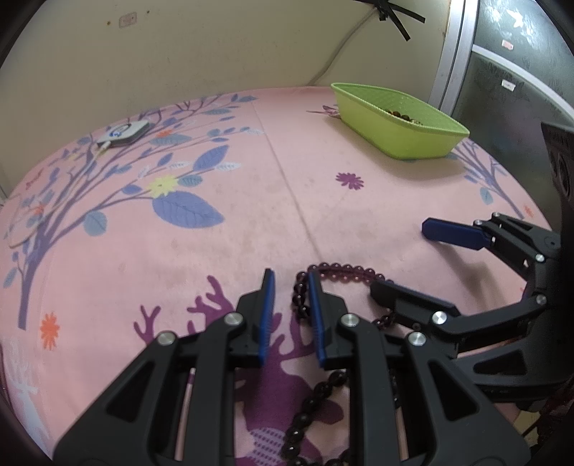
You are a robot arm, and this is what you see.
line length the surface at x=419, y=94 to the surface at x=193, y=245: 69.1 cm
line length the surface at x=412, y=250 to the surface at x=415, y=216: 4.0 cm
line length the surface at x=152, y=98 to the surface at x=205, y=195: 32.2 cm
the surface at x=152, y=98 depth estimate: 31.0 cm
